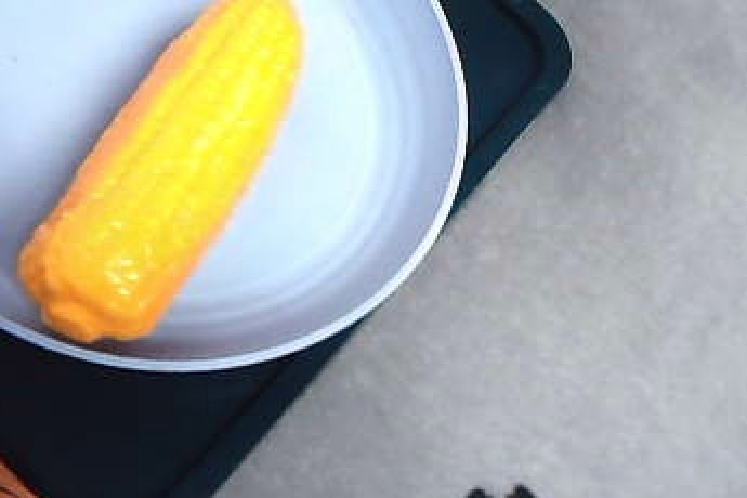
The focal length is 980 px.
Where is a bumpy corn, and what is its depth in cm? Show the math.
Pixel: (161, 185)
Edges: (112, 122), (234, 205)
Span in pixels = sqrt((234 - 112)^2 + (205 - 122)^2) = 148 px
Physical span: about 4.6 cm
Distance = focal length * physical span / span in pixels = 980 * 4.6 / 148 = 30.5 cm
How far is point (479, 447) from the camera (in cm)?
36.1
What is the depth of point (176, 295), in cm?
31.1
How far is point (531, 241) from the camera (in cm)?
39.7
